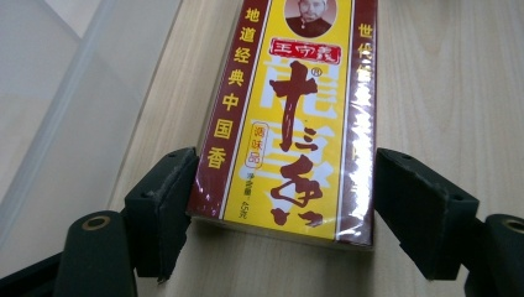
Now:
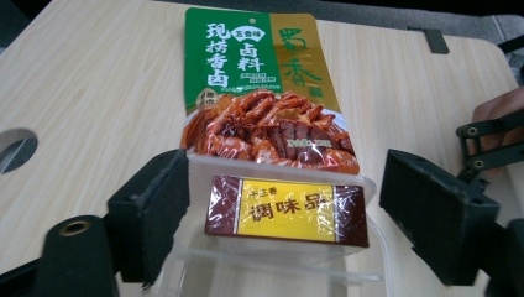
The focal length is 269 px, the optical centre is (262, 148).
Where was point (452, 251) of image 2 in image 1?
on the gripper
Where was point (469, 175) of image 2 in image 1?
out of view
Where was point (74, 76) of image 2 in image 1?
out of view
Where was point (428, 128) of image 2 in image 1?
out of view
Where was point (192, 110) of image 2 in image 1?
out of view
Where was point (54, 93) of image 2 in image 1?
out of view
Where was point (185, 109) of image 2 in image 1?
out of view
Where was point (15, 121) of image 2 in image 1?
out of view
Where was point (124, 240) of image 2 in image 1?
on the gripper
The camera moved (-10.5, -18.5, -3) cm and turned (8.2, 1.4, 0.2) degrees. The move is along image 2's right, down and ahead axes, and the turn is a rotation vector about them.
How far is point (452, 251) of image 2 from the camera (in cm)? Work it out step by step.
Same point in image 1: it moves with the camera, so can't triangulate
Depth by eye ≈ 6.8 cm
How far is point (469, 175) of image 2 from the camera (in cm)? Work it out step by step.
Same point in image 1: out of view, so can't triangulate
Depth by eye ≈ 18.3 cm
